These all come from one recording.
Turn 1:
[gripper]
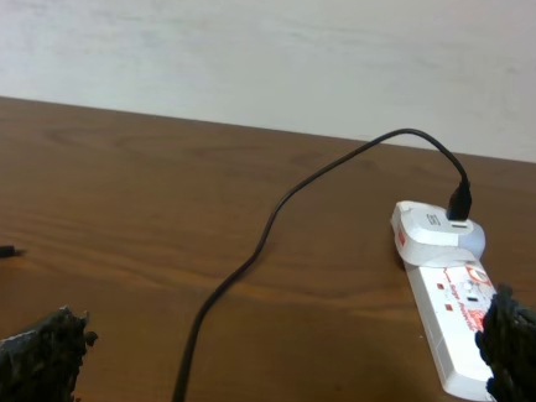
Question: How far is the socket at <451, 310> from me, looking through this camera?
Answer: 0.296 m

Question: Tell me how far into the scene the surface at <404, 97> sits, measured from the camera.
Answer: 0.577 m

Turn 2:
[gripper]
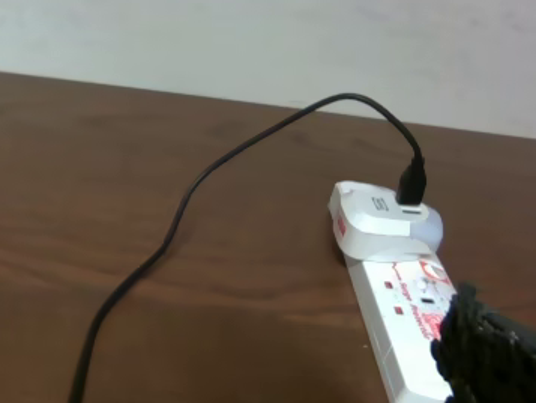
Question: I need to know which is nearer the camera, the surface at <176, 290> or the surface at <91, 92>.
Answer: the surface at <176, 290>

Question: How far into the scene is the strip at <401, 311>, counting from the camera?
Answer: 0.320 m

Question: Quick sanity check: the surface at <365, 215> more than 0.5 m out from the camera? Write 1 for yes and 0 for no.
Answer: 0

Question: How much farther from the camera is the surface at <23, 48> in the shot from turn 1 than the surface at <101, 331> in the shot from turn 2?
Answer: 0.297 m

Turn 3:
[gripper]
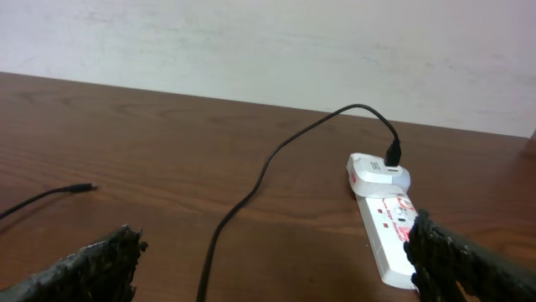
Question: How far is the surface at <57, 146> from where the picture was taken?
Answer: 0.412 m

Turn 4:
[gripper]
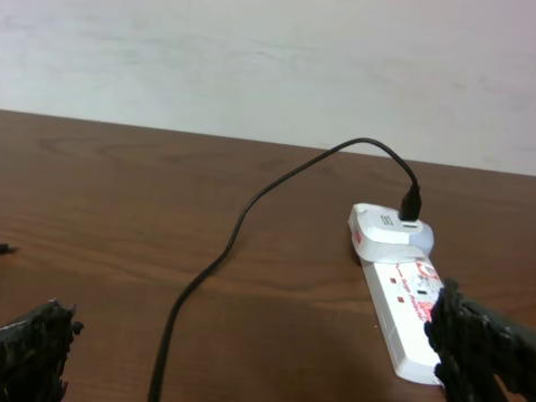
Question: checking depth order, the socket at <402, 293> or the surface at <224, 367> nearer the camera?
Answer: the surface at <224, 367>

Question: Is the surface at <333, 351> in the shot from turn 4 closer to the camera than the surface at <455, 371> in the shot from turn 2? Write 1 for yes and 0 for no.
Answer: 0

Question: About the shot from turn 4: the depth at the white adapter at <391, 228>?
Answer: 0.340 m

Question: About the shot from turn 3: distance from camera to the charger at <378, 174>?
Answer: 0.328 m

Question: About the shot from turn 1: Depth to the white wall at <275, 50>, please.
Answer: 0.557 m

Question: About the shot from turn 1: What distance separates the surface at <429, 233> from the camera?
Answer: 0.327 m

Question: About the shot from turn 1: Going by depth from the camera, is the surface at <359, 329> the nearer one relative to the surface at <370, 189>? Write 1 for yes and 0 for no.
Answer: 1

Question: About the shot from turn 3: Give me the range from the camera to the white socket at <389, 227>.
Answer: 0.296 m

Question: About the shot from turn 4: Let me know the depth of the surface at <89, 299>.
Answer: 0.291 m

